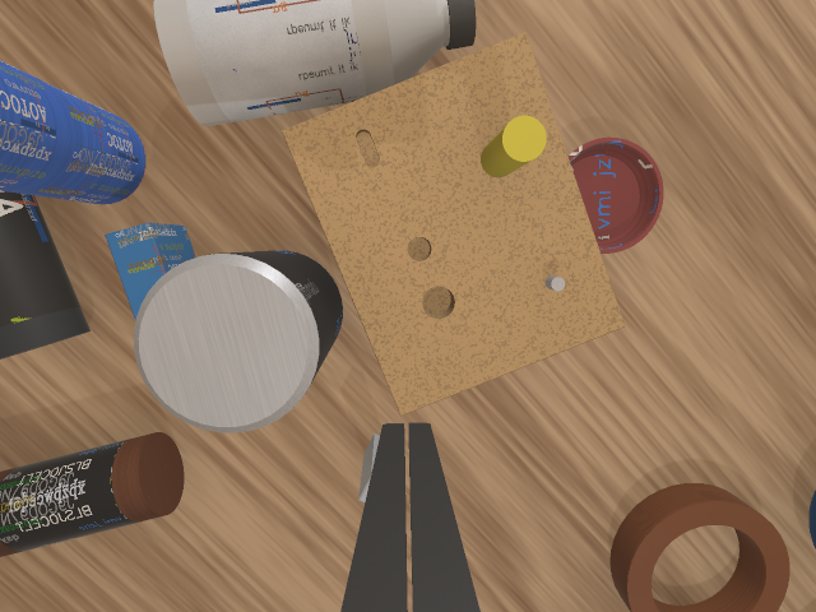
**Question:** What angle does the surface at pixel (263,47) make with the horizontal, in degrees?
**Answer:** 22

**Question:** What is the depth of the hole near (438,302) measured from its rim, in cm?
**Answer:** 1.4

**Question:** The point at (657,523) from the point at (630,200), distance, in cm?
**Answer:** 20.4

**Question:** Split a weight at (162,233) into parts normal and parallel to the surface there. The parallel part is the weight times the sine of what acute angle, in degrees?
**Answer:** 90

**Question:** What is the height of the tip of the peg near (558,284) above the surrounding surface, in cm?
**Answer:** 0.8

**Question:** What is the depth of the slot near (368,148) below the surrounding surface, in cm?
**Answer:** 0.5

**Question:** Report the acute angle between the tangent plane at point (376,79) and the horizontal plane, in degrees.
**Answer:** 66

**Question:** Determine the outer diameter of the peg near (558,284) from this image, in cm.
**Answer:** 0.6

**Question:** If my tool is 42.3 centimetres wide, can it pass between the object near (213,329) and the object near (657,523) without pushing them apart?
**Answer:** No.

